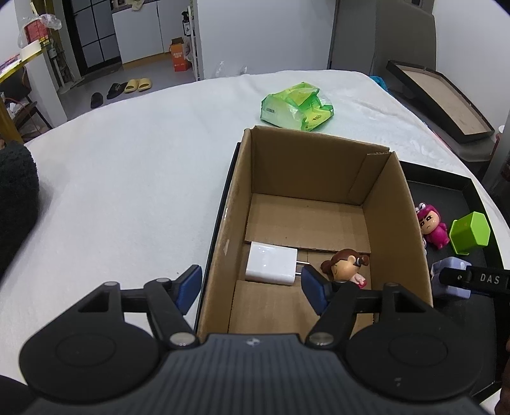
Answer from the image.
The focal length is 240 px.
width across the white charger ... 44 mm
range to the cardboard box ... 178 mm
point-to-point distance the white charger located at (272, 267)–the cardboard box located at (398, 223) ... 120 mm
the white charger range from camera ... 207 mm
